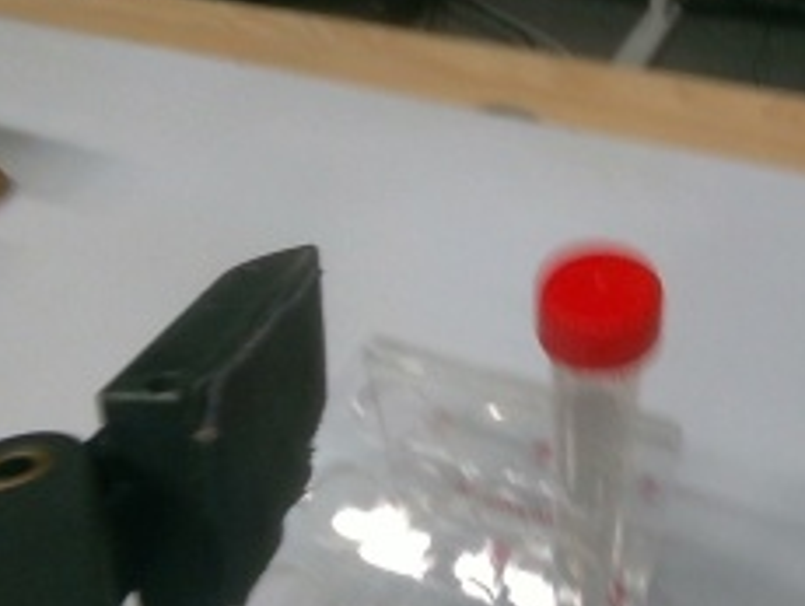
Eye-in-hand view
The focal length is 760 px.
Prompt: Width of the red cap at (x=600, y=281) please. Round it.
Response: 2cm

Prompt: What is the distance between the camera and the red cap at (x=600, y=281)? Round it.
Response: 12cm or so.

